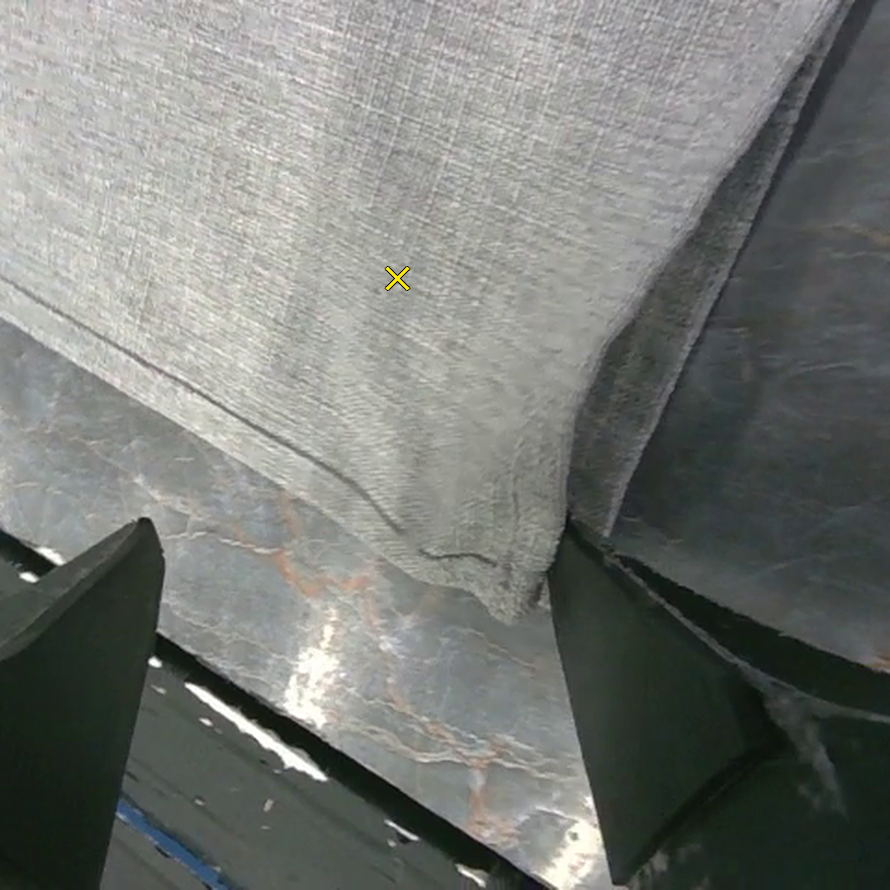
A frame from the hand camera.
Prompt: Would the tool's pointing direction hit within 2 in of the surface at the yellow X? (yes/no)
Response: yes

